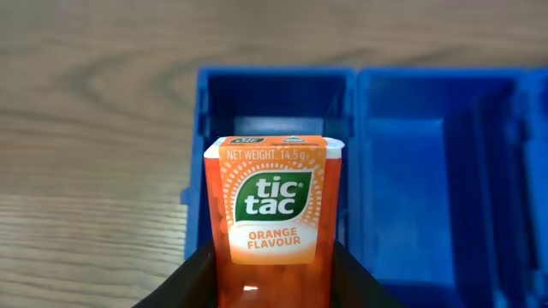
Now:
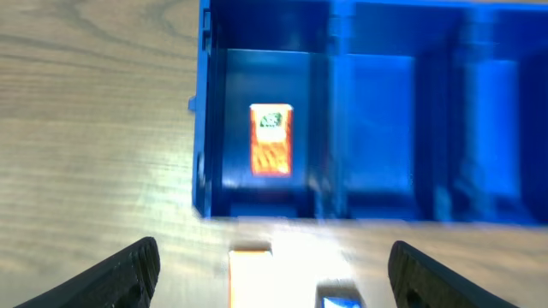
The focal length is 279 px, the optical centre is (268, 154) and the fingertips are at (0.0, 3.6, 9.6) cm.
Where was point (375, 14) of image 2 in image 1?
[394, 85]
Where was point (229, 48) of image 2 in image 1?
[235, 117]
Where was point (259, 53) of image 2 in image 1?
[268, 123]
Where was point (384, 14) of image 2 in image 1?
[402, 85]
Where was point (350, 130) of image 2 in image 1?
[376, 210]
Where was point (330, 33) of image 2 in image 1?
[345, 109]
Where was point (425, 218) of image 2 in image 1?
out of view
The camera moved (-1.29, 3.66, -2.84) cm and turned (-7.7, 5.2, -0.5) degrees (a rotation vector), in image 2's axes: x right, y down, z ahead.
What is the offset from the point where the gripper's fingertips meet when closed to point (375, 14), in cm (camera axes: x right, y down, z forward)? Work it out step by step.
In image 1: (394, 85)
Lens distortion: small
Without the rotation = (394, 85) rotated by (7.7, -5.2, 0.5) degrees = (370, 48)
Disparity in y = 48 − 14 = 34 px
Pixels from centre = 48 − 154 = -106 px
Depth = (focal length × move down − pixels from centre × move ahead) / disparity = (279 × 3.66 − (-106) × (-2.84)) / 34 = (1021.14 − 301.04) / 34 = 720.1 / 34 = 21.2 cm
Right of the camera ≈ 8.2 cm
Down from the camera ≈ -10.8 cm
Offset = (right, down, depth) − fingertips = (8.2, -10.8, 21.2) − (0.0, 3.6, 9.6) = (8.2, -14.4, 11.6) cm
Between the fingers? no
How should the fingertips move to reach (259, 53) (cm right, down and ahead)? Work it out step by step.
In image 1: (268, 123)
Lens distortion: small
Without the rotation = (268, 123) rotated by (7.7, -5.2, 0.5) degrees = (243, 84)
Disparity in y = 84 − 53 = 31 px
Pixels from centre = 84 − 154 = -70 px
Depth = (focal length × move down − pixels from centre × move ahead) / disparity = (279 × 3.66 − (-70) × (-2.84)) / 31 = (1021.14 − 198.8) / 31 = 822.34 / 31 = 26.5 cm
Right of the camera = (x − centre x) × depth / focal length = (259 − 268) × 26.5 / 279 = -0.9 cm
Down from the camera = (y − centre y) × depth / focal length = (53 − 154) × 26.5 / 279 = -9.6 cm
Offset = (right, down, depth) − fingertips = (-0.9, -9.6, 26.5) − (0.0, 3.6, 9.6) = (-0.9, -13.2, 16.9) cm
Between the fingers? no
